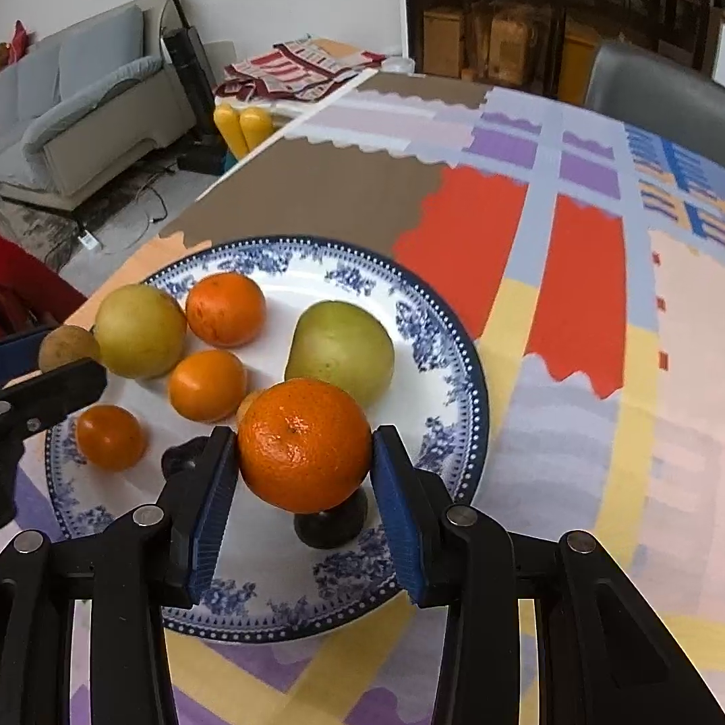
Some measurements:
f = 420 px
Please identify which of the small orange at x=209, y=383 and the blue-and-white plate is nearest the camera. The blue-and-white plate.
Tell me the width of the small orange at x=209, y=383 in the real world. 3.5 centimeters wide.
